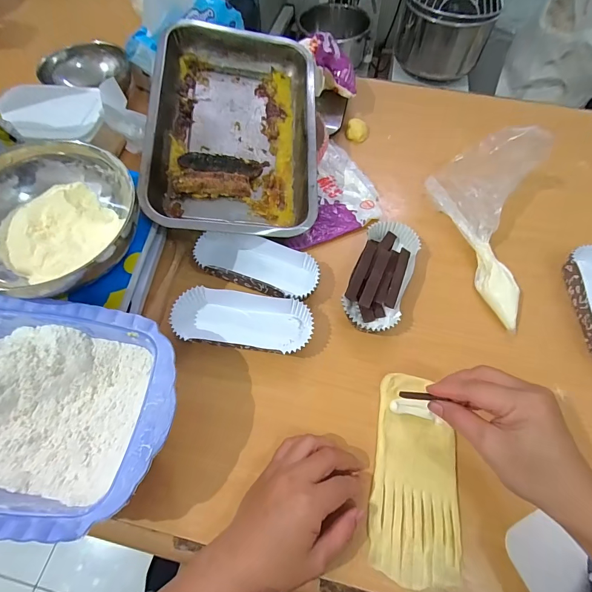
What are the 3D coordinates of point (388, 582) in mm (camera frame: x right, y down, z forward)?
(77, 236, 282)

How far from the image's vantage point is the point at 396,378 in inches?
14.12

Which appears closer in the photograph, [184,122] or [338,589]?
[338,589]

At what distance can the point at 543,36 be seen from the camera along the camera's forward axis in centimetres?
135.6

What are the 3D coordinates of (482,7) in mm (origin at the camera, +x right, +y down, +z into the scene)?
(689, -1063, 1262)

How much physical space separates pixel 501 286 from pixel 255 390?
300mm

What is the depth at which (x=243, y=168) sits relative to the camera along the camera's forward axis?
42.6 cm

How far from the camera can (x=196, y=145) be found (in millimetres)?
447

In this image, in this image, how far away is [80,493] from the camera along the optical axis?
0.908ft

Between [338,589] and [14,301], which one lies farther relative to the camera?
[14,301]

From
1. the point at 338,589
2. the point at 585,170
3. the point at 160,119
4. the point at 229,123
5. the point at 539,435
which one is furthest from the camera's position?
the point at 585,170

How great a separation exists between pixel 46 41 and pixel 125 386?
74.8 centimetres

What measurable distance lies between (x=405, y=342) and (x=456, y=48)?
1.51 m

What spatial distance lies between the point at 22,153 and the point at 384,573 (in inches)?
20.66

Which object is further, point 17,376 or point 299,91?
point 299,91

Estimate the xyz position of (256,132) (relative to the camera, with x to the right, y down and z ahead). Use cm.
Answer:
(-5.4, -22.5, 47.0)

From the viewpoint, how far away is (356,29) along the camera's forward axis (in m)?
1.51

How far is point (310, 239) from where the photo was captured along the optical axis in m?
0.44

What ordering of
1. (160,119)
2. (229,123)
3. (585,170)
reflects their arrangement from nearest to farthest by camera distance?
1. (160,119)
2. (229,123)
3. (585,170)

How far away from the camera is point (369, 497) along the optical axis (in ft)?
1.01

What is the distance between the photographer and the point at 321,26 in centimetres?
151.2

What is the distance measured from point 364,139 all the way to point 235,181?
24.0 cm

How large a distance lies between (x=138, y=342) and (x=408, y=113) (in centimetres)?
52.1
